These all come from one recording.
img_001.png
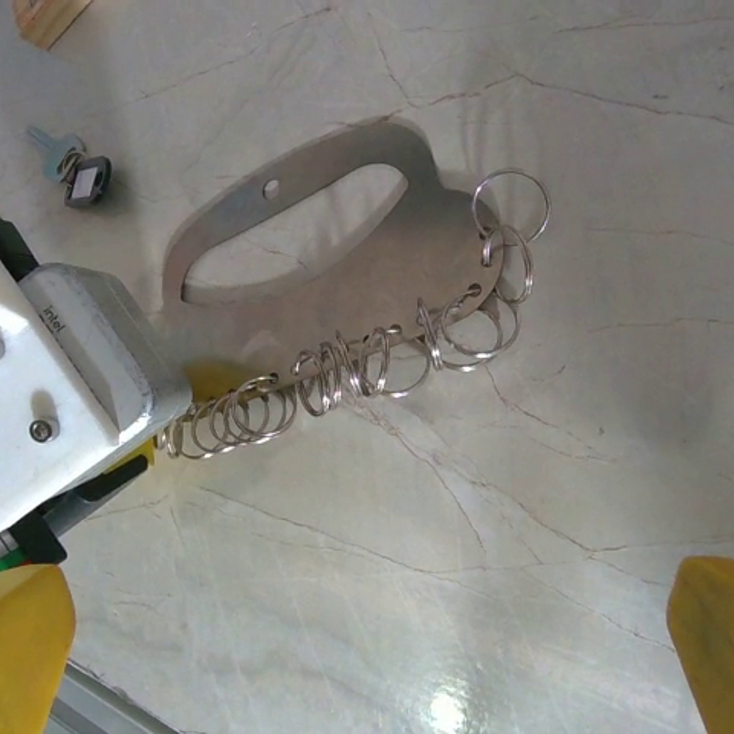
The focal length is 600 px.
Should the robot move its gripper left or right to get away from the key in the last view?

right

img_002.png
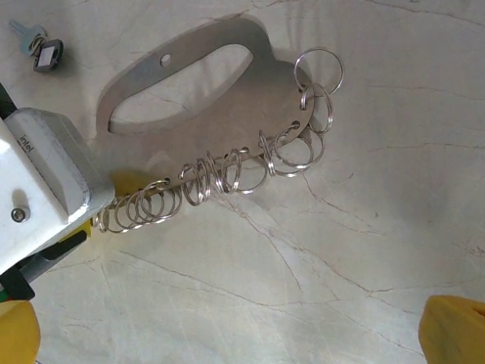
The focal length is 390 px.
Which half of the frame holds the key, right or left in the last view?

left

